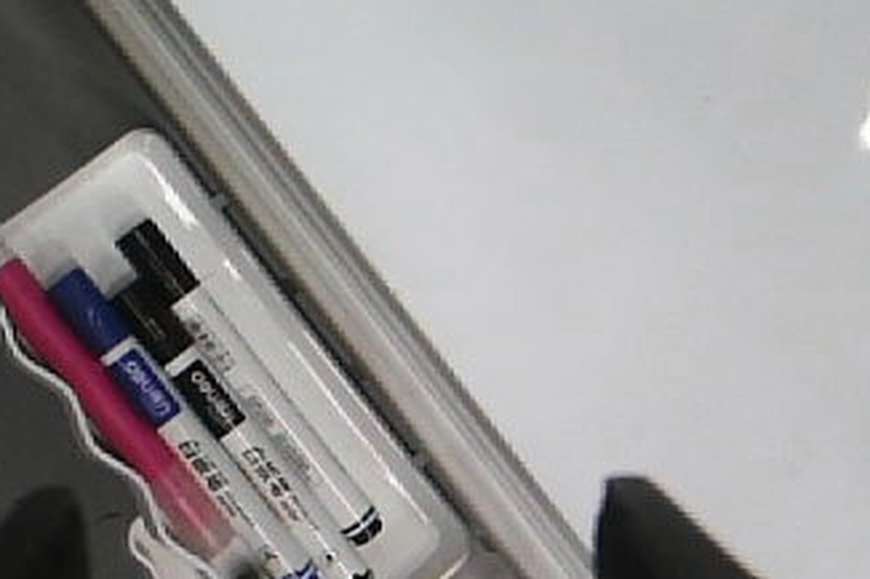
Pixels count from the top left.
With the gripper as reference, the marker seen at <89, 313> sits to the left.
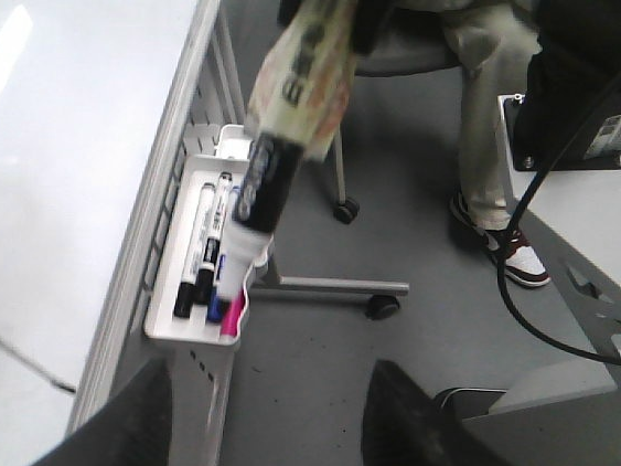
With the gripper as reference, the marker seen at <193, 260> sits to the left.
